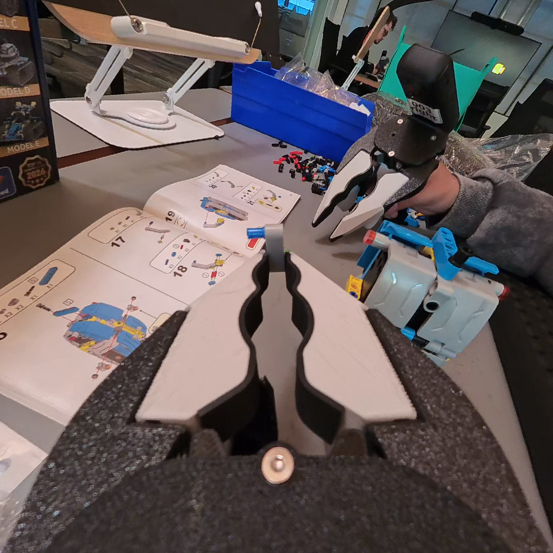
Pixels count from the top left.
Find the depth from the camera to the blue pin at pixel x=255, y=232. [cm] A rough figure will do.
12
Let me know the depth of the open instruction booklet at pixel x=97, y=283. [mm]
208
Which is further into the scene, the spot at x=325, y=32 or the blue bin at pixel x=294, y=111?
spot at x=325, y=32
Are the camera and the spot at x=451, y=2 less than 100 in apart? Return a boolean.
false
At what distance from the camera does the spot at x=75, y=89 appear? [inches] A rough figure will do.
91
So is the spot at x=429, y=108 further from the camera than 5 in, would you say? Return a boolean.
true
